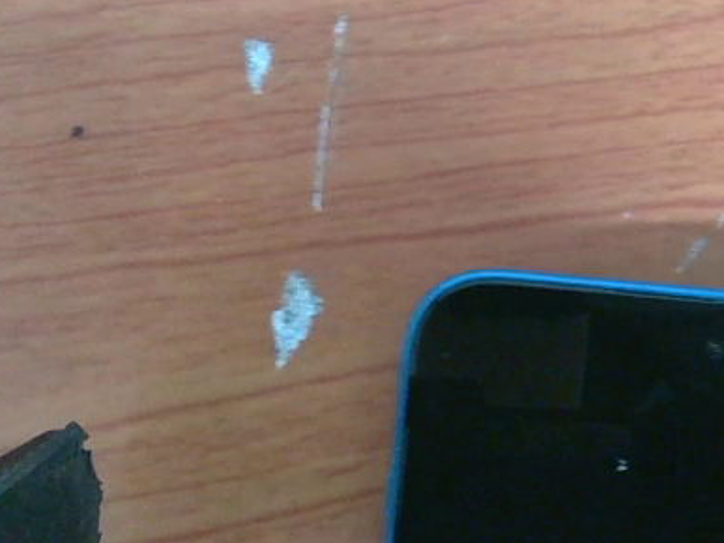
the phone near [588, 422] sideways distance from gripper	0.9 inches to the right
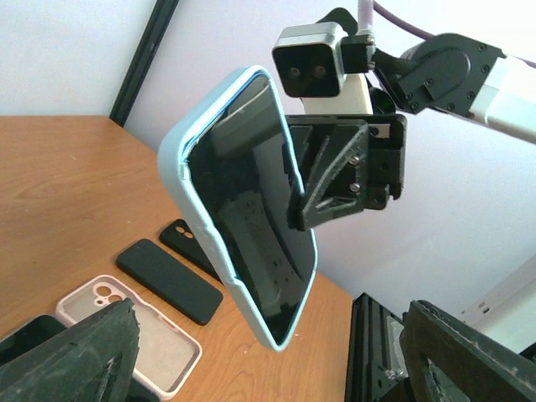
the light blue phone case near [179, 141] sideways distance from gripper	1.2 inches to the left
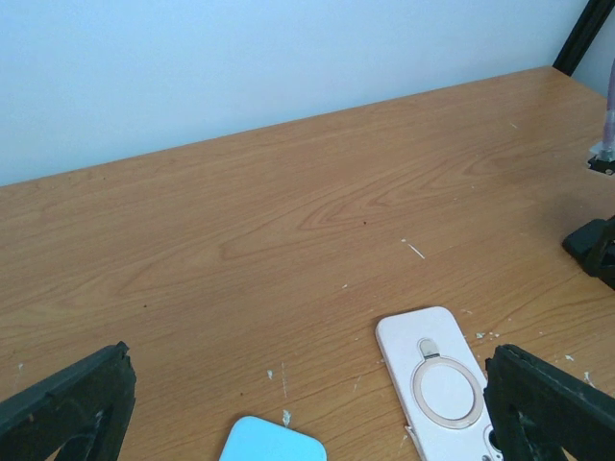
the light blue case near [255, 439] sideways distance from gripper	1.6 inches to the left
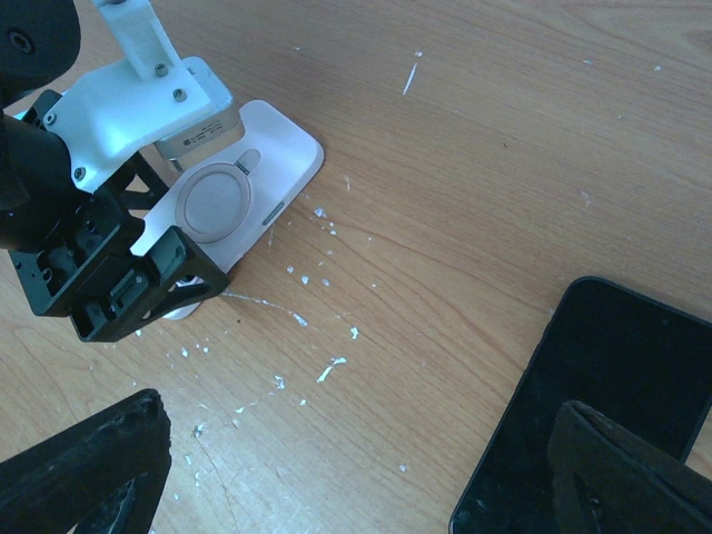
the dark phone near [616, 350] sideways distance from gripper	4.7 inches to the right
